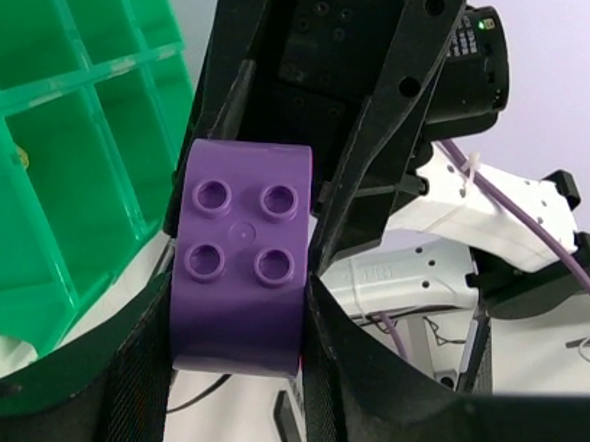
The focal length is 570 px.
the purple lego at (242, 253) distance to camera = 12.8 centimeters
spatial distance the spot at (295, 428) to the spot at (501, 347) = 39.5 centimeters
the spot at (88, 334) depth estimate = 9.9 centimeters
the spot at (145, 142) distance from viewpoint = 55.3 centimeters
lens-to-spot at (86, 117) distance = 42.4 centimeters
the spot at (146, 350) z distance from camera = 10.5 centimeters
the spot at (177, 337) camera distance = 12.8 centimeters
distance from camera to the spot at (295, 428) = 105.0 centimeters
